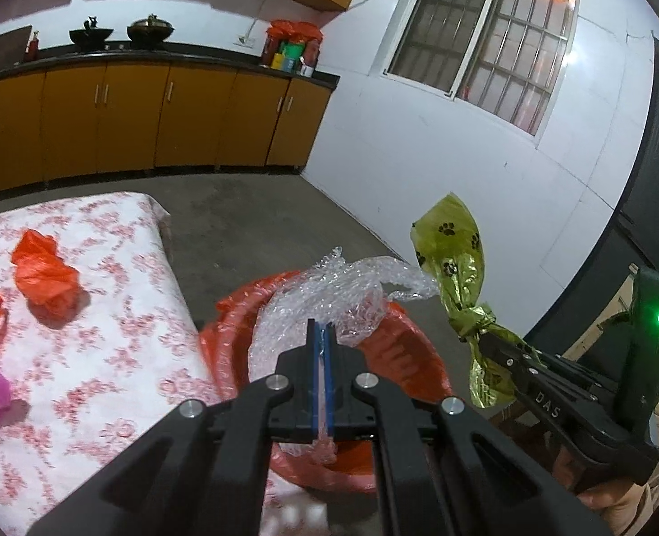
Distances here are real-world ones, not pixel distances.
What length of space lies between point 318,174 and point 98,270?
1928 millimetres

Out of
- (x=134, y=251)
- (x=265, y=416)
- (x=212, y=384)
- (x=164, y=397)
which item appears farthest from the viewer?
(x=134, y=251)

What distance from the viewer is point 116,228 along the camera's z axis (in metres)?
0.310

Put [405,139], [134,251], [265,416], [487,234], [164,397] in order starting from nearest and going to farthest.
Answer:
1. [265,416]
2. [164,397]
3. [134,251]
4. [487,234]
5. [405,139]

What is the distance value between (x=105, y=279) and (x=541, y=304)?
1.531 meters

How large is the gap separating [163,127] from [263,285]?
1.492 m

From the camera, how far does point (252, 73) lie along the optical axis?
1.330 m

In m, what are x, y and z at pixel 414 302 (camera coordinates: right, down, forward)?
(0.421, 0.171, 1.318)

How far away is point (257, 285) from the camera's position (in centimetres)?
33.8

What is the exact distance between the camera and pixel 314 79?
161.3cm

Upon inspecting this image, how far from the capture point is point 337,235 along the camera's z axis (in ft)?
5.209

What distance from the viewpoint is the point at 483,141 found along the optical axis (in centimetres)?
113.3

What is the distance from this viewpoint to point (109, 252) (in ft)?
0.898

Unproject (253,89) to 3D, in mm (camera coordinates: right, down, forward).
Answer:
(-462, -1105, 1416)

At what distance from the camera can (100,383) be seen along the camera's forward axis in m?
0.163

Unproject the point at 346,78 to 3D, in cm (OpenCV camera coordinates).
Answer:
(13.5, -134.4, 164.1)

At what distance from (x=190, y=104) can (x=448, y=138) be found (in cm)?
145.8

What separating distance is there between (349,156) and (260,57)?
3.697ft

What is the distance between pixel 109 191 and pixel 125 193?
1.177m

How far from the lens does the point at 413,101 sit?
53.42 inches

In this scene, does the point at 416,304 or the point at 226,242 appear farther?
the point at 416,304

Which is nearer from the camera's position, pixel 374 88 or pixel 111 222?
pixel 111 222

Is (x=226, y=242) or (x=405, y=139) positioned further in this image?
(x=405, y=139)
